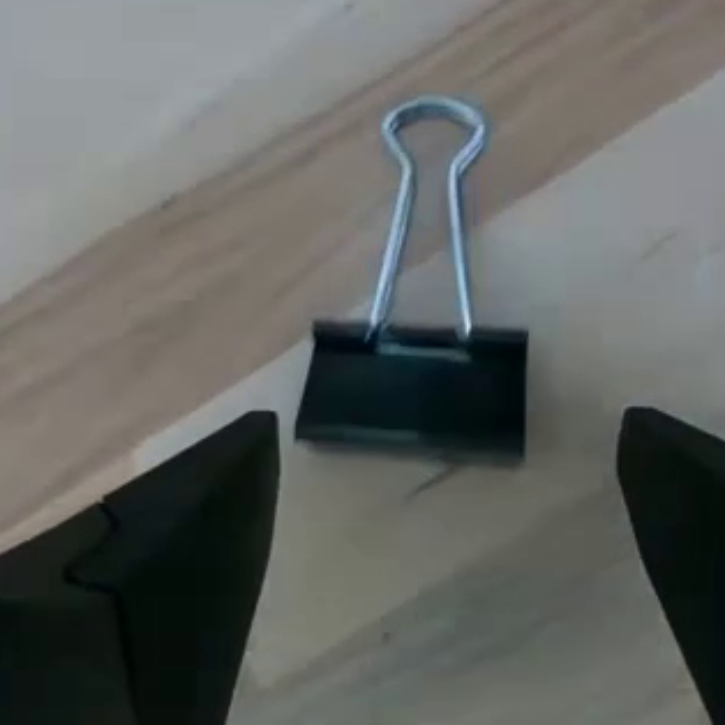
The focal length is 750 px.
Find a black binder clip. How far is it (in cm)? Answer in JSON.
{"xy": [414, 389], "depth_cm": 11.4}
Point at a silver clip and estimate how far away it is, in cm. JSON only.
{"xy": [423, 109], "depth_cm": 12.0}
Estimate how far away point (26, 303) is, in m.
0.128
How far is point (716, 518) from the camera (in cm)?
8.1
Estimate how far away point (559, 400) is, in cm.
11.5
